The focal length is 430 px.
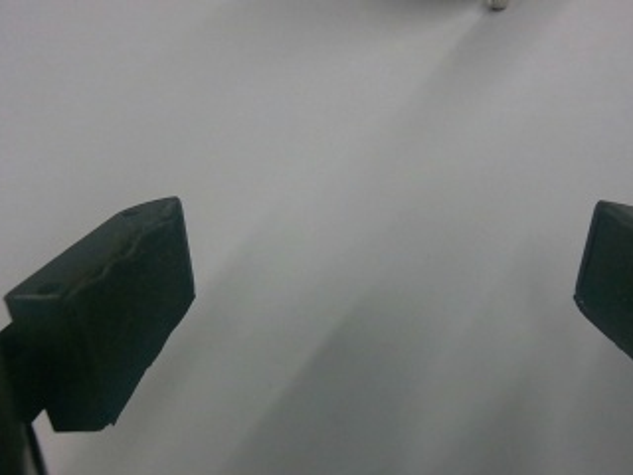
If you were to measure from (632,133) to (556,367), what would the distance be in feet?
0.304

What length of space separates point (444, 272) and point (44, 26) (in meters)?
0.276

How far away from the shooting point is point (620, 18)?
0.572ft

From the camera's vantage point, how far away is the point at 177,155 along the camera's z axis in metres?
0.184

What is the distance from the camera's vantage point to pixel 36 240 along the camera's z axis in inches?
6.88

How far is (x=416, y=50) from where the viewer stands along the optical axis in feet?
0.620

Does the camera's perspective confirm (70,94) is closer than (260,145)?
No

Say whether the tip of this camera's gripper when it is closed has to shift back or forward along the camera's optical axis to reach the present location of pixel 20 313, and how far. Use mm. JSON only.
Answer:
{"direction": "back", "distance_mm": 44}

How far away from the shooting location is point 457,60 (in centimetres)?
18.1

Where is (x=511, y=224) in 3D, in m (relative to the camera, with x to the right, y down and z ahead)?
(0.064, -0.004, 0.135)

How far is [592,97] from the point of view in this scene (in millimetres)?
155

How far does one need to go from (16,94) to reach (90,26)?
0.186 feet

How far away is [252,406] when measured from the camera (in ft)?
0.402

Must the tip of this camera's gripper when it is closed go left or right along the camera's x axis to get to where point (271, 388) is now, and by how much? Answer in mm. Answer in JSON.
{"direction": "left", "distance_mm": 27}

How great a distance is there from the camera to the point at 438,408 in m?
0.111

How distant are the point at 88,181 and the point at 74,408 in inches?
5.60

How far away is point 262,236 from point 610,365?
113mm

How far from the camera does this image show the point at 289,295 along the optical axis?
0.455 feet

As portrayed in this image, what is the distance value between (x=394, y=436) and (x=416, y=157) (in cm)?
9.6

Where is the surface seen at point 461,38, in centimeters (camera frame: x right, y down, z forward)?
(6.6, -9.0, 18.8)

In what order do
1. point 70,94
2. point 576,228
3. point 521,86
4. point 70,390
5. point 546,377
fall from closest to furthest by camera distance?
point 70,390, point 546,377, point 576,228, point 521,86, point 70,94

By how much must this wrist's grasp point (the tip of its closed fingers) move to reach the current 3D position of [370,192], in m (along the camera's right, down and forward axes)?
(0.005, -0.011, 0.047)

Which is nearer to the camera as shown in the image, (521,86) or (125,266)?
(125,266)

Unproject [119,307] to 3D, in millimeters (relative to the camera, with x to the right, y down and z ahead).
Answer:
(-31, 11, 72)

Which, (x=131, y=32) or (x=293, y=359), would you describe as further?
(x=131, y=32)

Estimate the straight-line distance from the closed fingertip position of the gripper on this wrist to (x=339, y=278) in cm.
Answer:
3.7

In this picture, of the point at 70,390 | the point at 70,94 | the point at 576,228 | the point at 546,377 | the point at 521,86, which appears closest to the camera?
the point at 70,390
